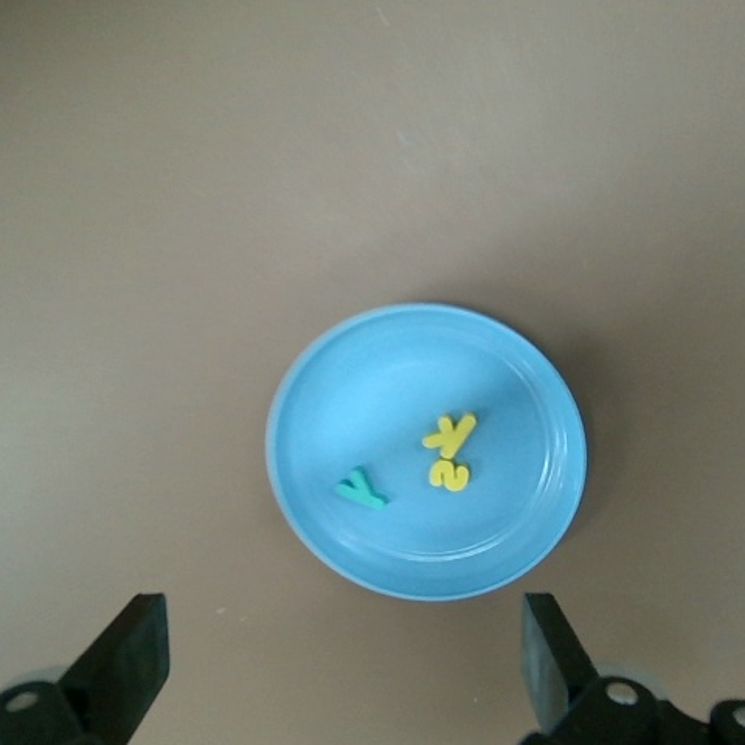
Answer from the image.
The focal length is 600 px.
[request] Along the gripper's forward direction, how far do the fingertips have left to the blue plate @ (505, 536)?
[reply] about 22.4 cm
[request] Say whether the blue plate @ (505, 536) is left of the gripper. True or false?
[reply] false
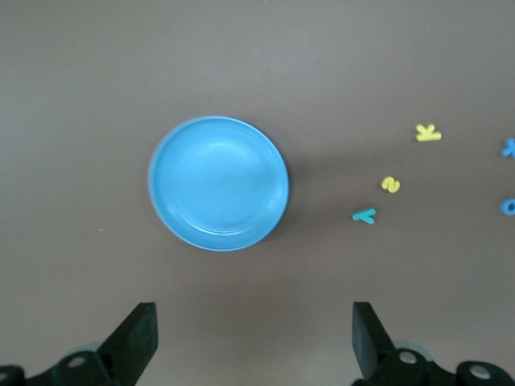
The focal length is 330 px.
[request] Along the gripper's forward direction, how far do the fingertips have left to the blue plate @ (218, 183)?
[reply] about 33.1 cm
[request] Say whether the blue plate @ (218, 183) is left of the gripper. True or false?
[reply] true
